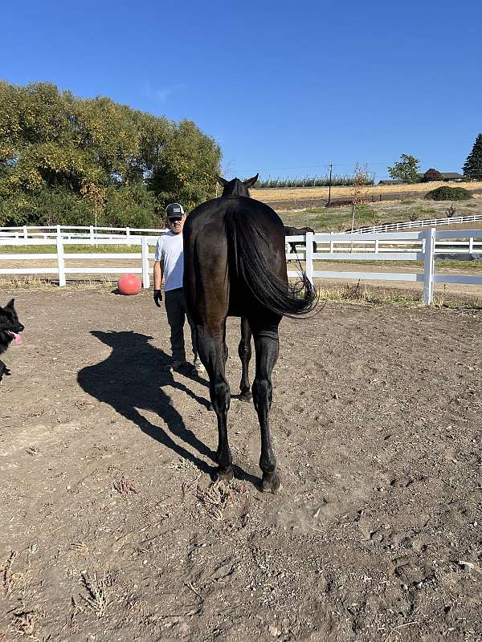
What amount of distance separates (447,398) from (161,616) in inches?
138

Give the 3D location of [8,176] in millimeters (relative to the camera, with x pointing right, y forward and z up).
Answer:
(-15113, 29391, 9370)

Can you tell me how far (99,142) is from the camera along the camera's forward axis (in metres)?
31.8

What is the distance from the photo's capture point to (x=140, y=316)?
8883 mm

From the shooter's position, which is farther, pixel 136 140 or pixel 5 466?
pixel 136 140

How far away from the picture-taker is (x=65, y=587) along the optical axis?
2.16m

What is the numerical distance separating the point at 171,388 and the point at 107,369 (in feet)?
3.67

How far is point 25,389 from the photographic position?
16.1 feet

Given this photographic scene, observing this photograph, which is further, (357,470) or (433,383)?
(433,383)

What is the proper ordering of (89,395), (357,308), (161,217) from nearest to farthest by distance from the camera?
(89,395) → (357,308) → (161,217)

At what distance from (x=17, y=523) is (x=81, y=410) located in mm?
1752

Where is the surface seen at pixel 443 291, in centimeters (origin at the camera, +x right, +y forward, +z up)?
(535, 1197, 78)

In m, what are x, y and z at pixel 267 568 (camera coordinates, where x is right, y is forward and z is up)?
(0.14, 2.27, -1.24)

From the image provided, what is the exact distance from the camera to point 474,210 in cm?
4719

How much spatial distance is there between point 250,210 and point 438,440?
2.35 metres

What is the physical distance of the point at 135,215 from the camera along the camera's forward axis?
34.4 m

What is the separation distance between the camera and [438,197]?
57.4 meters

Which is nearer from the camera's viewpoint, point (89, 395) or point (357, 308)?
point (89, 395)

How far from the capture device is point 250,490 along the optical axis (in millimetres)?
2996

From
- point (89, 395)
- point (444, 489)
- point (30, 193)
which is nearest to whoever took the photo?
point (444, 489)

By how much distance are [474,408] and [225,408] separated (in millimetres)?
2512

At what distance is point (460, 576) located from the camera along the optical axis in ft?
7.19

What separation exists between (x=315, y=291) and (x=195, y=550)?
169 cm
